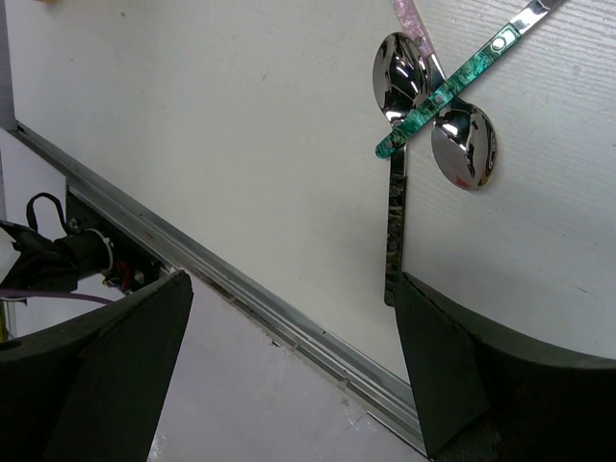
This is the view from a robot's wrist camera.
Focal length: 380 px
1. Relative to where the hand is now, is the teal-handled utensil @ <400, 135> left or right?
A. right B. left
A
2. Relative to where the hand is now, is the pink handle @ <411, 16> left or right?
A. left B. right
B
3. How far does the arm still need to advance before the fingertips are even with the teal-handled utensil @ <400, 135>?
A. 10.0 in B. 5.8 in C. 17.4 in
B
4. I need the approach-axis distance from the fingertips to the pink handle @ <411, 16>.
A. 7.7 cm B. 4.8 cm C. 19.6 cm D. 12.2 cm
C
